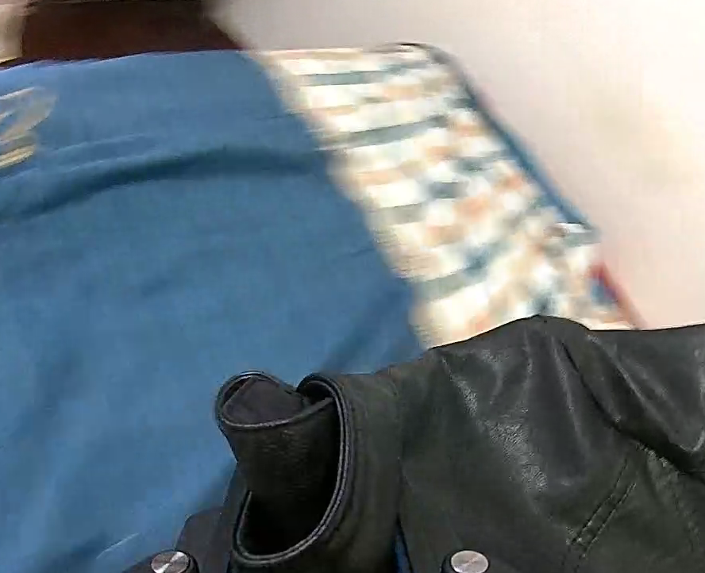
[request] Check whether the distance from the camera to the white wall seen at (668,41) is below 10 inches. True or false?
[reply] False
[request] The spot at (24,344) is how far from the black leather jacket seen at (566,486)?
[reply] Around 16.1 inches
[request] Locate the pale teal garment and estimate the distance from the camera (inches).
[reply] There isn't a pale teal garment in this view.
